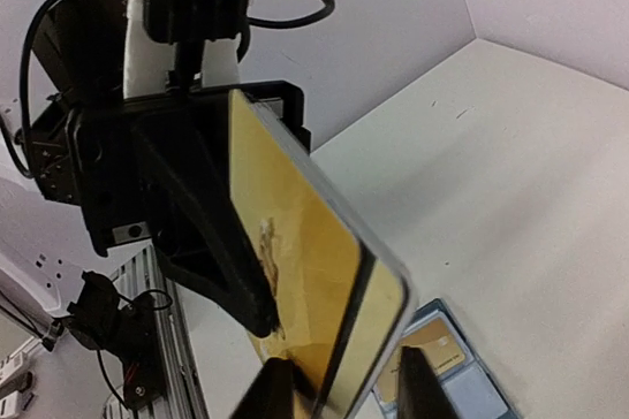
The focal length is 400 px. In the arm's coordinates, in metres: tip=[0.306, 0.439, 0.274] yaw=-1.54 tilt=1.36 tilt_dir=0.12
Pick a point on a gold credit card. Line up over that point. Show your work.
Gold credit card: at (433, 337)
Where the gripper would land: (334, 374)
Gap right in the picture: about -0.015 m, after correcting for the viewing angle (in raw pixels, the point is right of the landing spot)
Gap up in the picture: about 0.128 m
Picture right, in the arm's axes = (cos(yaw), sin(yaw)) = (cos(-1.54), sin(-1.54)) = (0.031, -1.000)
Picture up, in the arm's axes = (-sin(yaw), cos(yaw)) = (1.000, 0.031)
Move = gap right * picture right + gap up * picture up = -0.015 * (0.031, -1.000) + 0.128 * (1.000, 0.031) = (0.128, 0.019) m
Target = tip + move = (0.306, 0.439) + (0.128, 0.019) = (0.434, 0.458) m
Distance to move = sqrt(0.128^2 + 0.019^2) = 0.129 m
Already lined up (within 0.02 m)? 0.129 >= 0.02, so no
